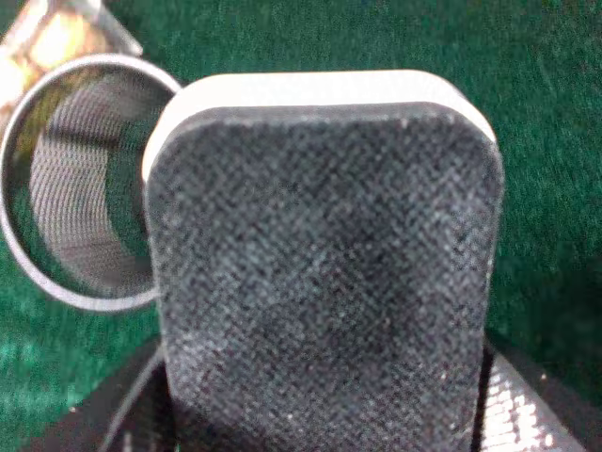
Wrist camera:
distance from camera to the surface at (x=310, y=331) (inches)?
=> approximately 3.4 in
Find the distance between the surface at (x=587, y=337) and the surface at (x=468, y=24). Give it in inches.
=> approximately 6.1 in
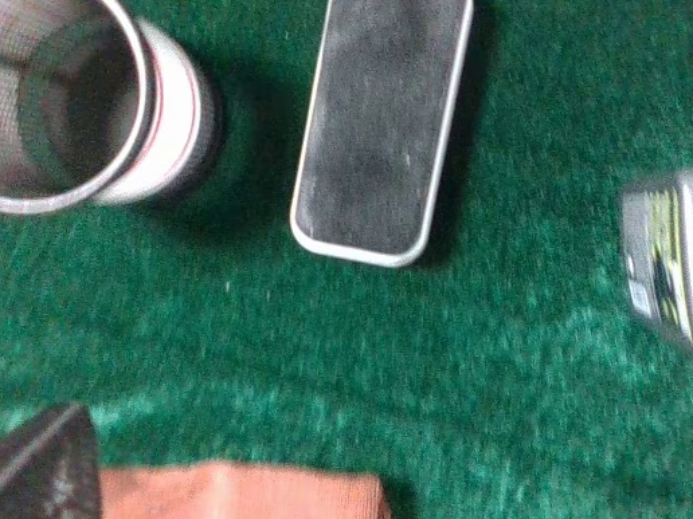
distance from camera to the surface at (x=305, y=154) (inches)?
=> approximately 13.5 in
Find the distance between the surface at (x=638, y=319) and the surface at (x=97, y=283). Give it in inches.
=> approximately 9.6 in
